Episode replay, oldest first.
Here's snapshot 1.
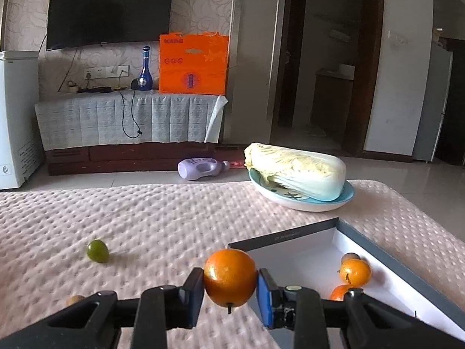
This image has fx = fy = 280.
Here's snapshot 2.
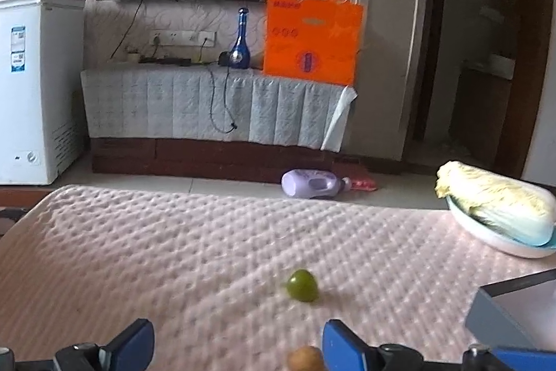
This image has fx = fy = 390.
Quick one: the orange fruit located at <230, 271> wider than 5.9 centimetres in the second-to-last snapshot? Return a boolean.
False
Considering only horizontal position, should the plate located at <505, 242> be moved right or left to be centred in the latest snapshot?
Left
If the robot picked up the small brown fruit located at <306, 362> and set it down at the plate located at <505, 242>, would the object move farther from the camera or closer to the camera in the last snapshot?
Farther
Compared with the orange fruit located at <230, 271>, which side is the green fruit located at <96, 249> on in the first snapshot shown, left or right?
Left
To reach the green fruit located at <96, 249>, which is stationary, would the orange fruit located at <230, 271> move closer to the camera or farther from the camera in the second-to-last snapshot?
Farther
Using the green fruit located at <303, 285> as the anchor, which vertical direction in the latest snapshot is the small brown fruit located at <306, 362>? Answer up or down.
Down
